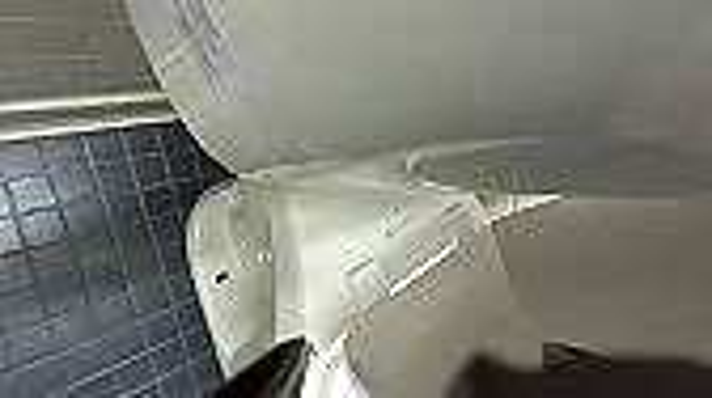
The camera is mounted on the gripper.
Q: The floor at (x=74, y=264) — depth? [meters] A rough figure will do. Use a full sentence.
A: The camera sees the floor at (x=74, y=264) at a depth of 0.58 m.
Q: What's the distance to the spot at (x=180, y=163) from the camera position? [meters] A rough figure will do. Use a full sentence.
A: From the lens, the spot at (x=180, y=163) is about 0.68 m away.
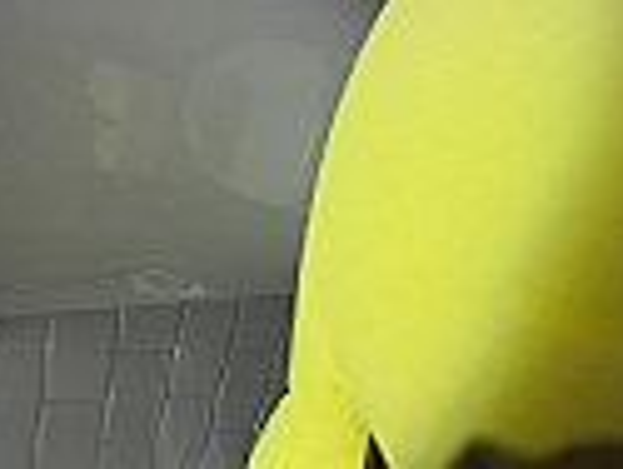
Q: The spot at (x=341, y=67) — depth? [meters] A rough figure will do. Use a full sentence.
A: The camera sees the spot at (x=341, y=67) at a depth of 0.40 m.
Q: What's the distance to the spot at (x=82, y=366) from the camera position? [meters] A rough figure will do. Use a full sentence.
A: From the lens, the spot at (x=82, y=366) is about 0.63 m away.
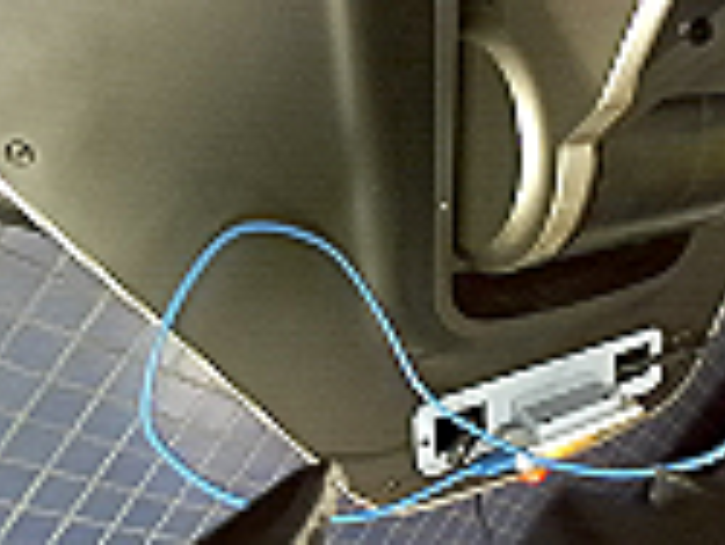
Q: The spot at (x=55, y=426) — depth? [meters] A rough figure will do. Use a full sentence.
A: The camera sees the spot at (x=55, y=426) at a depth of 0.57 m.
Q: What's the distance to the spot at (x=548, y=171) from the camera position? [meters] A rough figure will do. Use a full sentence.
A: From the lens, the spot at (x=548, y=171) is about 0.21 m away.
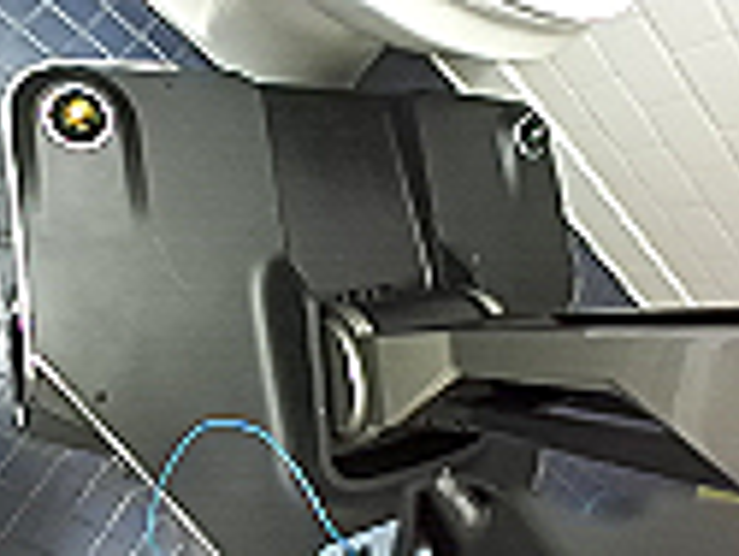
Q: The spot at (x=292, y=446) — depth? [meters] A rough figure will do. Use a full sentence.
A: The camera sees the spot at (x=292, y=446) at a depth of 0.48 m.
Q: What's the distance to the spot at (x=227, y=97) from the camera position? [meters] A rough figure will do. Use a full sentence.
A: From the lens, the spot at (x=227, y=97) is about 0.51 m away.
